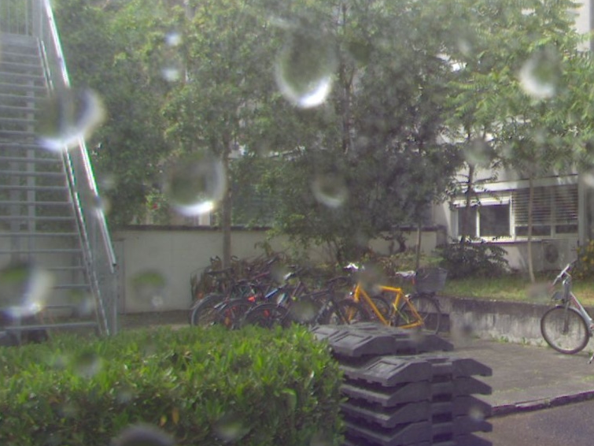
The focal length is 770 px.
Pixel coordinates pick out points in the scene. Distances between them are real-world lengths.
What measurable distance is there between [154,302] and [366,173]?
5.69 metres

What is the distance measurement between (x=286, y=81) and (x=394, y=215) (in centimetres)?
312

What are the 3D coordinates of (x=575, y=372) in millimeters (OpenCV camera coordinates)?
(3082, 1594, 8167)

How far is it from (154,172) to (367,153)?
4377 millimetres

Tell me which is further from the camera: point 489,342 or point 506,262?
point 506,262

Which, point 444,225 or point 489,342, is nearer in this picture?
point 489,342

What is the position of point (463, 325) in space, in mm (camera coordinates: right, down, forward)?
(2509, 1502, 11441)

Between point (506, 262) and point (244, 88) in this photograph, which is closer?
point (244, 88)

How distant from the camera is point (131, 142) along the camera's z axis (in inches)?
653

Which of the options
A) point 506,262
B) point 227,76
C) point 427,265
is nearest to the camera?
point 227,76

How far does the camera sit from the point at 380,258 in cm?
1818

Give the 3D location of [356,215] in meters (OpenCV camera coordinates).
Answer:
(1.13, -0.13, 14.32)

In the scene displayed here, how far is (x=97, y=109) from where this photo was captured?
16388 mm

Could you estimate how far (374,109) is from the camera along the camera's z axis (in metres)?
13.5

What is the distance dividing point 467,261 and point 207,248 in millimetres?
5811

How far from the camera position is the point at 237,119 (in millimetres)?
12406

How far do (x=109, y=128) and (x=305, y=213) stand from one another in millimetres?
4081

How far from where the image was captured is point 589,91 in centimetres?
1207

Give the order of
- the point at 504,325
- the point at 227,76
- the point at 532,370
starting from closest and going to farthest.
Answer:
the point at 532,370
the point at 504,325
the point at 227,76

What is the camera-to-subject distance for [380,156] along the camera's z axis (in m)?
13.9

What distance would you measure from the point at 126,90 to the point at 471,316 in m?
8.99

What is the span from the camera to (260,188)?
15.2 meters

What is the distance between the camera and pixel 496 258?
49.9ft
